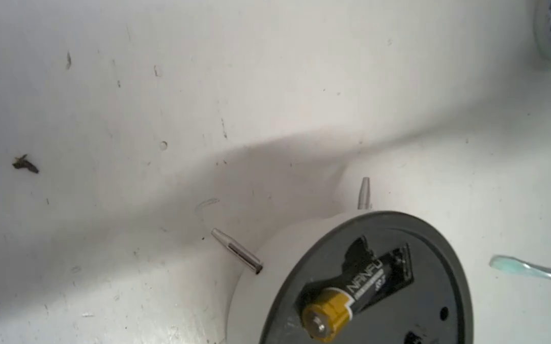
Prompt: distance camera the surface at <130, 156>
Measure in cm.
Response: Maybe 14.5cm.

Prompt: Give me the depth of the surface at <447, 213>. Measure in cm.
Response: Around 25.9cm.

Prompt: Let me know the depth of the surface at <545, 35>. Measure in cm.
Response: 29.8cm, roughly.

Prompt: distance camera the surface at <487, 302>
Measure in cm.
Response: Around 28.6cm.

